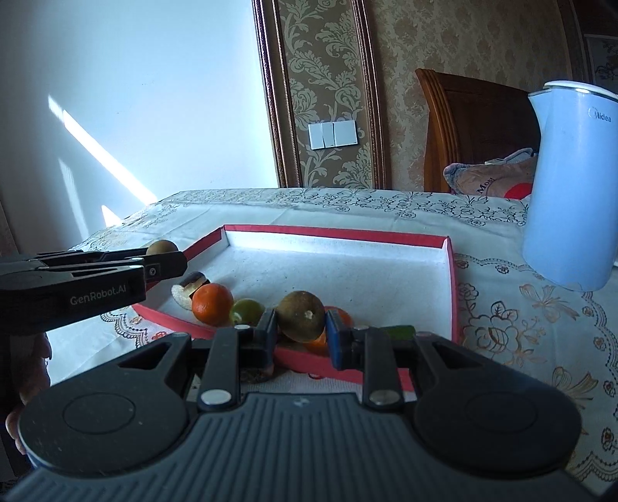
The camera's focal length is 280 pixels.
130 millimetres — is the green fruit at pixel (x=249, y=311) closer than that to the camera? no
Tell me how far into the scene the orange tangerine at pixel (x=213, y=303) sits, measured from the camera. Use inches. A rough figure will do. 10 inches
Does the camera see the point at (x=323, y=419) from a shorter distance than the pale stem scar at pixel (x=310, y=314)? yes
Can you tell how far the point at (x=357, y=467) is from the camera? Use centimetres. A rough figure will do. 4 centimetres
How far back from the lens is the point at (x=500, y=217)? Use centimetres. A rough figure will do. 41 centimetres
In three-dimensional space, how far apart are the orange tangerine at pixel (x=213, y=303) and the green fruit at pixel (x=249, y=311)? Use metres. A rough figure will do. 0.04 metres
